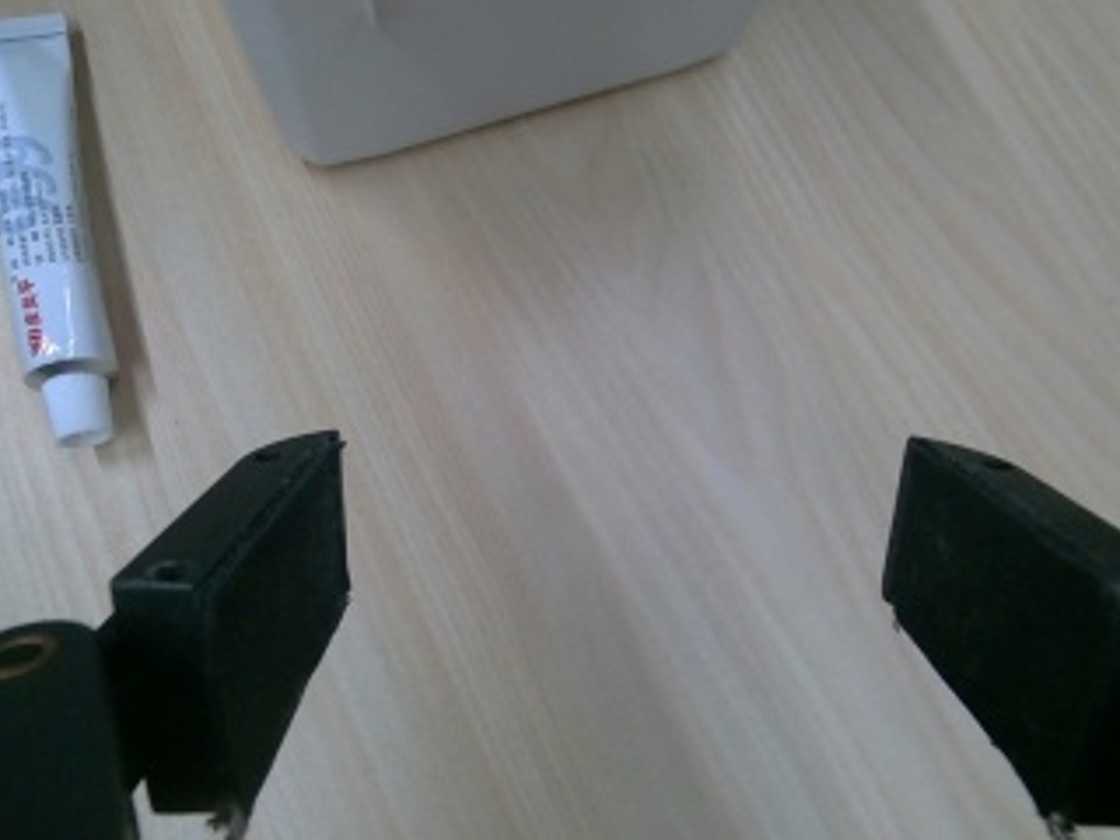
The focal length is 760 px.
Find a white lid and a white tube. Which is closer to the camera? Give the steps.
White lid: at (75, 393), depth ≈ 19.4 cm
White tube: at (8, 57), depth ≈ 22.3 cm
Depths: 19.4 < 22.3
Closer to the camera: white lid
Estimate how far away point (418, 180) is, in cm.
23.9
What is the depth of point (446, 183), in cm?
24.0
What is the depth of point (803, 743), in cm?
21.5
